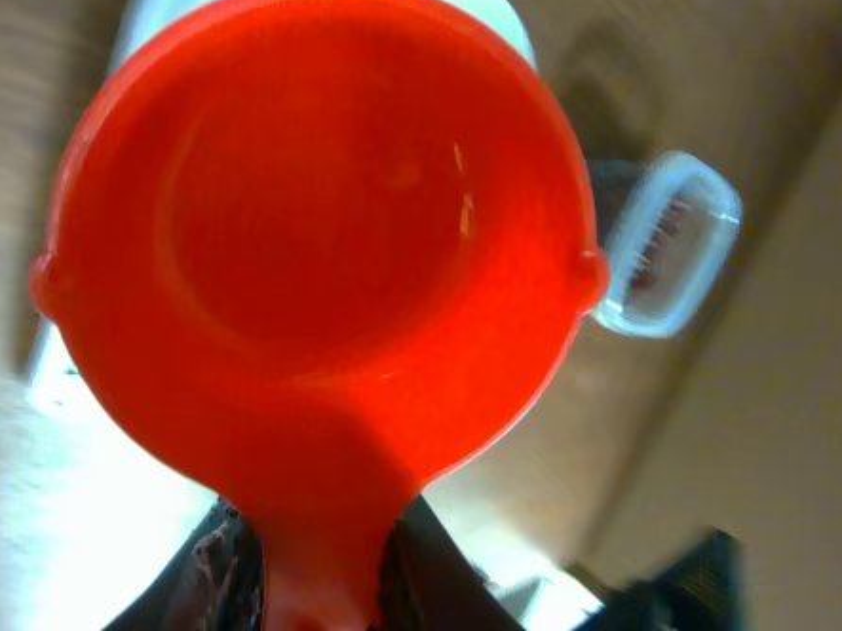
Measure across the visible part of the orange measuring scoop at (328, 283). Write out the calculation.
Actual size ≈ 6.2 cm
Opposite edges: (125, 433), (561, 112)
Apparent size = sqrt((561 - 125)^2 + (433 - 112)^2) = 541 px
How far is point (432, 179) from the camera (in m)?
0.08
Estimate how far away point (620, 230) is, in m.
0.37
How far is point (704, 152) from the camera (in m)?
0.56
